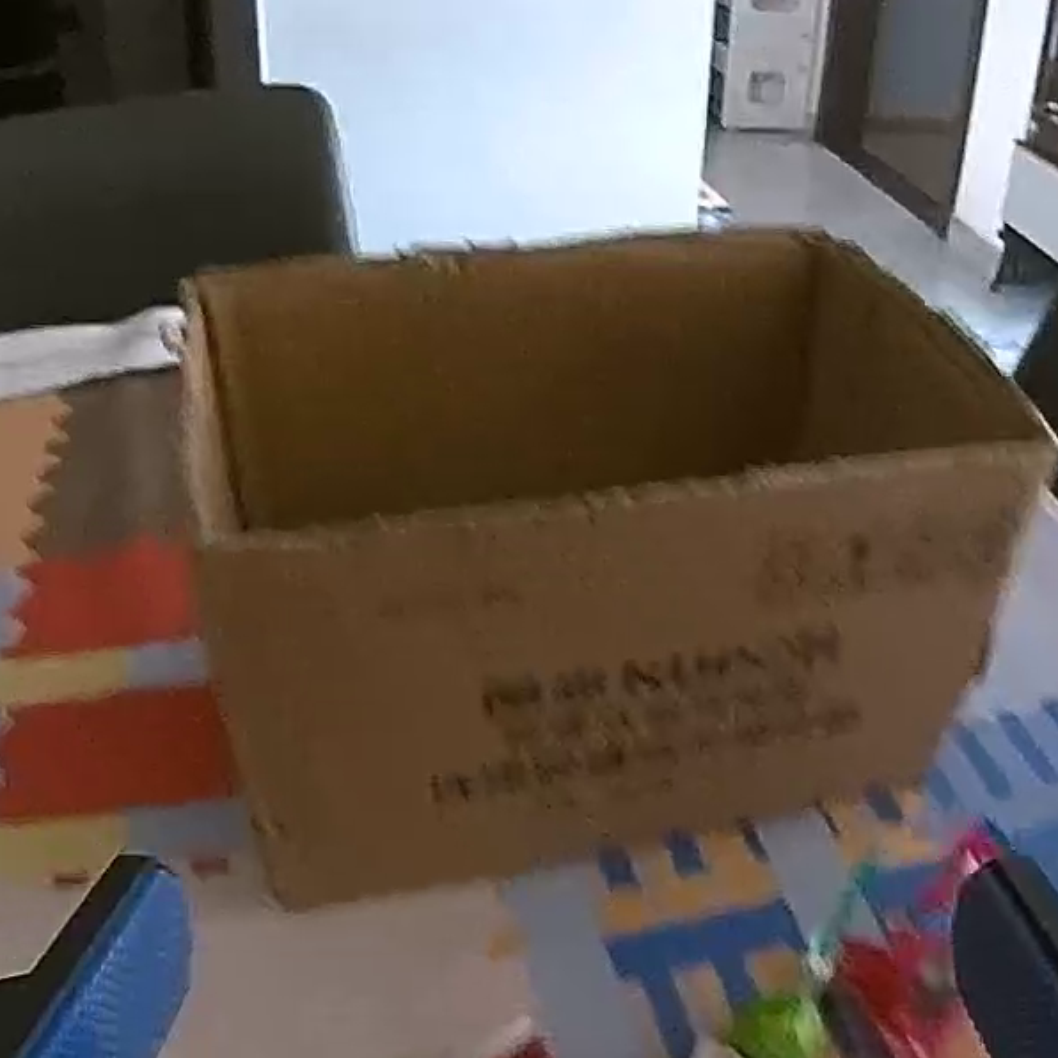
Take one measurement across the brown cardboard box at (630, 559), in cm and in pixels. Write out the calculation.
Actual size ≈ 19.9 cm
Edge pixels: (586, 243), (669, 829)
Size in pixels = √((669 − 586)² + (829 − 243)²) = 592 px
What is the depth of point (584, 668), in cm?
28.4
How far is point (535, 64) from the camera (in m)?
1.332
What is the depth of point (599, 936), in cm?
32.9
